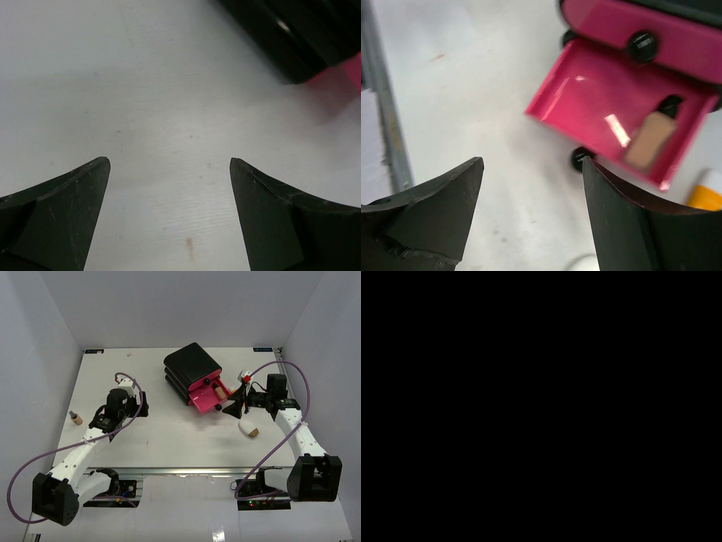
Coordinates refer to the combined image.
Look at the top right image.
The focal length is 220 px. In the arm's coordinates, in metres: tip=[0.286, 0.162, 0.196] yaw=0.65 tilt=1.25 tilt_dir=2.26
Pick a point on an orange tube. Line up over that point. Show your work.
Orange tube: at (706, 200)
Spot straight below the gripper: (552, 195)
Gap right in the picture ≈ 0.193 m
Gap up in the picture ≈ -0.011 m
Picture right, in the arm's axes = (cos(yaw), sin(yaw)) = (cos(0.65), sin(0.65)) = (0.796, 0.605)
Picture up, in the arm's axes = (-sin(yaw), cos(yaw)) = (-0.605, 0.796)
Move = gap right × picture right + gap up × picture up = 0.193 × (0.796, 0.605) + (-0.011) × (-0.605, 0.796) = (0.160, 0.108) m
New position = tip + move = (0.286, 0.162) + (0.160, 0.108) = (0.446, 0.270) m
Length of the move = √(0.160² + 0.108²) = 0.193 m
Lined up already (within 0.02 m)? 0.193 ≥ 0.02, so no
